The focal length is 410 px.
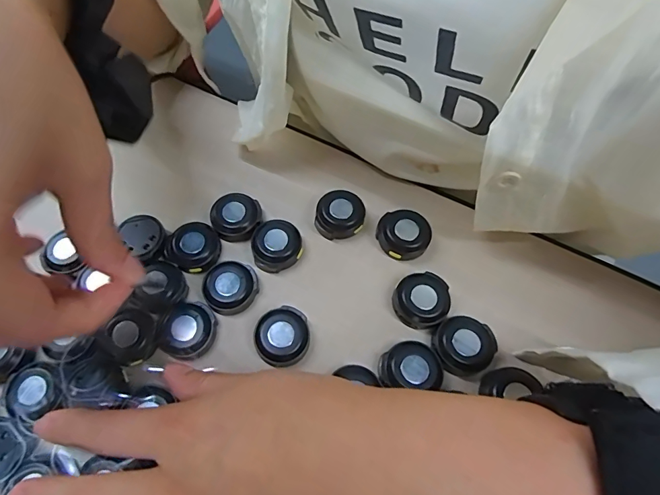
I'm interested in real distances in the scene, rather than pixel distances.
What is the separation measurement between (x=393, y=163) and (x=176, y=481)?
0.717 feet

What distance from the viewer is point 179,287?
0.229 meters

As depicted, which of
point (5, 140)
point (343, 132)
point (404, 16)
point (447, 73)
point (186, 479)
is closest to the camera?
point (5, 140)

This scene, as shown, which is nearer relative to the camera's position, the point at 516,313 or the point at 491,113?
the point at 491,113

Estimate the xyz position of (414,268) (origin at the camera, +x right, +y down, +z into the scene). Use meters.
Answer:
(0.048, 0.012, 0.241)

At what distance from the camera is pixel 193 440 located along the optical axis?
5.57 inches

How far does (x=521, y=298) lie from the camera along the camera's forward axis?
0.239m

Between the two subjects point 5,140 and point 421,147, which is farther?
point 421,147

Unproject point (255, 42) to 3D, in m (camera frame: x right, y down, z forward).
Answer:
(-0.041, -0.111, 0.220)

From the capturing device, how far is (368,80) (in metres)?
0.238

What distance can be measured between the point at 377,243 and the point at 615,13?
0.490 feet

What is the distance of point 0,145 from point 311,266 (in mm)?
162

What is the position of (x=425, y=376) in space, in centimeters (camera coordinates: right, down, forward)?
(4.7, 6.4, 20.7)

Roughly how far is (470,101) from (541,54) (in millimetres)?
58

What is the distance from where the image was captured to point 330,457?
0.385ft

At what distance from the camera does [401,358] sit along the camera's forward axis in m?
0.211

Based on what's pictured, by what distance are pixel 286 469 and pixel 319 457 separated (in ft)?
0.039

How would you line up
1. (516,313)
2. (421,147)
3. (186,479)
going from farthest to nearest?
(421,147), (516,313), (186,479)

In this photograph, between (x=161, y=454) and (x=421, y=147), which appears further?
(x=421, y=147)

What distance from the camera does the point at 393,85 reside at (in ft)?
0.742

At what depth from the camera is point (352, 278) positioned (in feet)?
0.796

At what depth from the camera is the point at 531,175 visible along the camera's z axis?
198 millimetres
